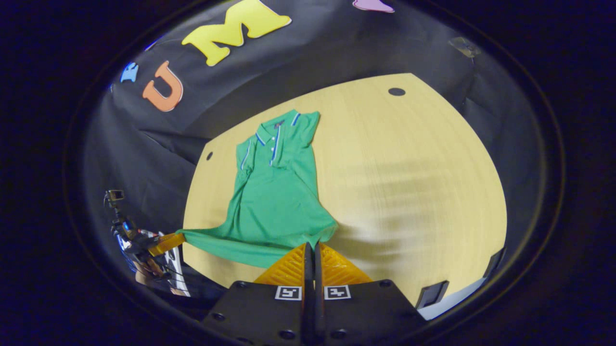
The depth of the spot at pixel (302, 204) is 31 cm.
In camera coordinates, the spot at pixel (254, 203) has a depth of 36 cm.
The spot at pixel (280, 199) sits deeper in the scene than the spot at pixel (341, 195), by 5 cm.
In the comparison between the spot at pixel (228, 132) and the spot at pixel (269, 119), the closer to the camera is the spot at pixel (269, 119).
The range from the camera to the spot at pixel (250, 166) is 43 cm.
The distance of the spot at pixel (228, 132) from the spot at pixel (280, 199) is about 59 cm.
